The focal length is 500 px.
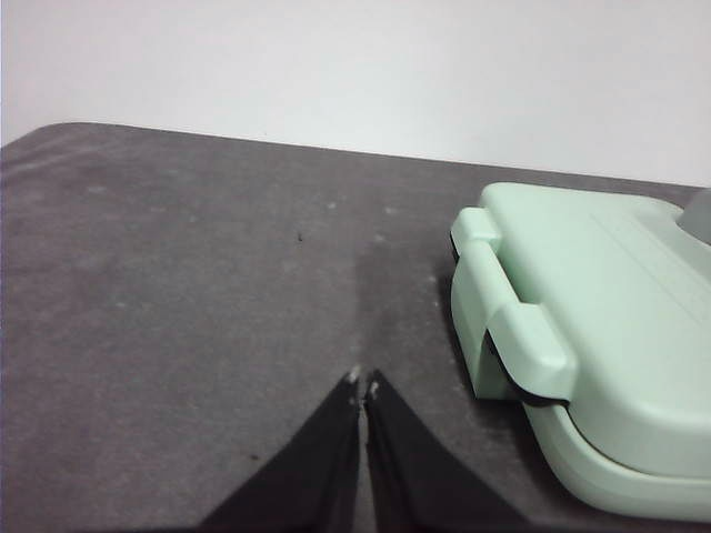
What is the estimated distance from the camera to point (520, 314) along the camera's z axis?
259 mm

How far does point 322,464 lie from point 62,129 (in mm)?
717

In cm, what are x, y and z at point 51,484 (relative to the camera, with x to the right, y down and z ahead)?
(-14.3, 10.0, 23.2)

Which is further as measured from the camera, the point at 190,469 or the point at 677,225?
the point at 677,225

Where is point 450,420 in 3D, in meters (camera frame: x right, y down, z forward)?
(0.050, 0.089, 0.295)

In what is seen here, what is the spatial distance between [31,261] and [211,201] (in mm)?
173

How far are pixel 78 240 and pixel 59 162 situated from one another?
0.19m

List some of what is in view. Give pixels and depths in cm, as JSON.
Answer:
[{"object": "flat green griddle", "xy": [606, 322], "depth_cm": 24.5}]

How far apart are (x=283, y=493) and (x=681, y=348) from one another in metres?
0.22

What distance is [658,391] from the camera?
0.677 ft

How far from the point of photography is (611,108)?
0.70 meters

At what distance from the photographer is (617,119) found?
0.71 m

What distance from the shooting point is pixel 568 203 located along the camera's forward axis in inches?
14.78

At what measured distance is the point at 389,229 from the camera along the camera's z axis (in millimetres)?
505

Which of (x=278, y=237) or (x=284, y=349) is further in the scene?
(x=278, y=237)

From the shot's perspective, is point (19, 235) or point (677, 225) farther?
point (19, 235)

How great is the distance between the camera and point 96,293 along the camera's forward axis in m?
0.36

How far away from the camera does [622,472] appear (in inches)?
8.22
